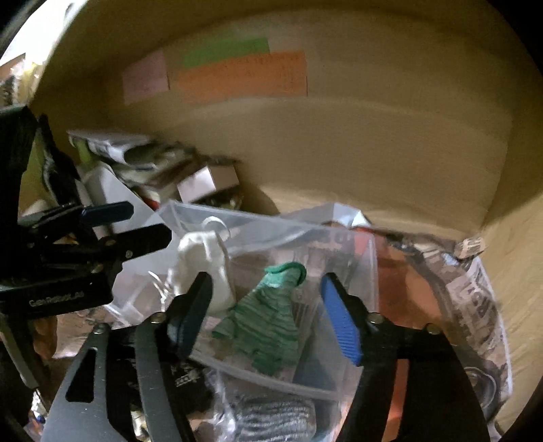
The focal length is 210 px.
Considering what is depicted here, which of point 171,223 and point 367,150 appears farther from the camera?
point 171,223

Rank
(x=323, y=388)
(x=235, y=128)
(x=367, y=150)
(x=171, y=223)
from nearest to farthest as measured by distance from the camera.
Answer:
(x=323, y=388) < (x=367, y=150) < (x=171, y=223) < (x=235, y=128)

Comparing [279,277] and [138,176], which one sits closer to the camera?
[279,277]

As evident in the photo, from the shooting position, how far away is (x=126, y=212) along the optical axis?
0.561ft

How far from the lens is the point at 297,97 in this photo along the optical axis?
0.771 feet

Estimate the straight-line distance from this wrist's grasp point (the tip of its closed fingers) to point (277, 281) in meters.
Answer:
0.088

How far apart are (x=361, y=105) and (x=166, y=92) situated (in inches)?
12.54

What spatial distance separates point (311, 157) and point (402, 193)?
144 millimetres

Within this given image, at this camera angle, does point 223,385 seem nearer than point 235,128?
Yes

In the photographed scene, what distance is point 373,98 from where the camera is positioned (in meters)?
0.197

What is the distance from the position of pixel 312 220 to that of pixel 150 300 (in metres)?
0.254

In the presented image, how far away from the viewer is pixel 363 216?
28.3cm

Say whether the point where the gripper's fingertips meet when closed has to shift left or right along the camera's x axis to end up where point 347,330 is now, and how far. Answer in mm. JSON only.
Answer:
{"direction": "right", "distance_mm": 34}

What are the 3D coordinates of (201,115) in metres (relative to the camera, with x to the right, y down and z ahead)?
(-0.106, -0.180, 0.301)

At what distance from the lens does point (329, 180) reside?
0.291 m

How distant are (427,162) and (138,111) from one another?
0.520 meters

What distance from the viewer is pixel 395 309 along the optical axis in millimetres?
199

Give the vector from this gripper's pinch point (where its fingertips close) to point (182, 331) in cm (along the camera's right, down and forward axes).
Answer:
(-3.4, 0.5, -6.0)

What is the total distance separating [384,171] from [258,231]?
189mm

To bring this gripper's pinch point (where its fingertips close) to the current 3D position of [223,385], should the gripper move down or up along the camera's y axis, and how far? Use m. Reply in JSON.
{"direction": "down", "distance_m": 0.086}

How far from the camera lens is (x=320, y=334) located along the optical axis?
0.633 ft

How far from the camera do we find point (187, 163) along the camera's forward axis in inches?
12.74

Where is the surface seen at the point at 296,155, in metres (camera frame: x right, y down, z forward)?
(0.044, -0.100, 0.289)

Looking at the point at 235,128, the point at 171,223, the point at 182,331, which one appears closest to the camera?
the point at 182,331

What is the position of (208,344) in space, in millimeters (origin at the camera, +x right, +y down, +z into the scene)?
(-55, 112, 169)

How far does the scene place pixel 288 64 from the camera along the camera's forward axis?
208 millimetres

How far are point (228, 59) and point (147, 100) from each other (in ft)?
0.647
